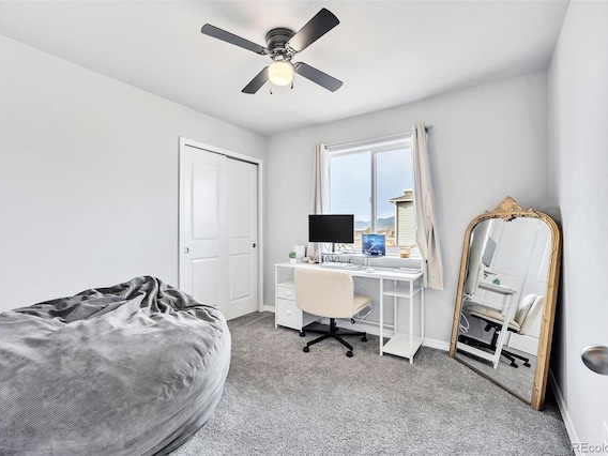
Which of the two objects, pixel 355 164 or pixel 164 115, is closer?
pixel 164 115

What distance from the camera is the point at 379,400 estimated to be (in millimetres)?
2110

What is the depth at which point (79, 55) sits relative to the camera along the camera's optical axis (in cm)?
226

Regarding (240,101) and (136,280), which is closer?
(136,280)

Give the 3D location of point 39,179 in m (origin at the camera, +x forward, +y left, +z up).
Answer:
(2.20, 1.97, 0.36)

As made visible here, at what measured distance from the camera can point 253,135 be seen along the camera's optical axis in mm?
4142

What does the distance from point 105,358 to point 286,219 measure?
2936 millimetres

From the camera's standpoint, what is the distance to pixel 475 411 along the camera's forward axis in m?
2.00

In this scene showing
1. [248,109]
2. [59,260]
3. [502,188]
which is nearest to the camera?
[59,260]

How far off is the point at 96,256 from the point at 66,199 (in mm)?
509

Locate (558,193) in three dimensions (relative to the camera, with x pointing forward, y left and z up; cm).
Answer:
(219, -181, 25)

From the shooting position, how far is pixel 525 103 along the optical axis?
8.56 feet

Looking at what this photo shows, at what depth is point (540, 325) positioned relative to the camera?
210cm

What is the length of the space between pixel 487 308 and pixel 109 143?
3.54 m

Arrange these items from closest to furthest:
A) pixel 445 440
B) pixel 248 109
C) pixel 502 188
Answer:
pixel 445 440
pixel 502 188
pixel 248 109

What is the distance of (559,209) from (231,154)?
129 inches

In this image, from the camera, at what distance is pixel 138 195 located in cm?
284

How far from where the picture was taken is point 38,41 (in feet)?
6.86

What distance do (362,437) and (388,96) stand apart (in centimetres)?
286

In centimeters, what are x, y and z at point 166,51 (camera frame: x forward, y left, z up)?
(223, 103, 131)

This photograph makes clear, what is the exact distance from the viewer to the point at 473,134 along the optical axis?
9.34ft

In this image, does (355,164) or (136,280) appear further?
(355,164)

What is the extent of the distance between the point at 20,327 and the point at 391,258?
3030 mm
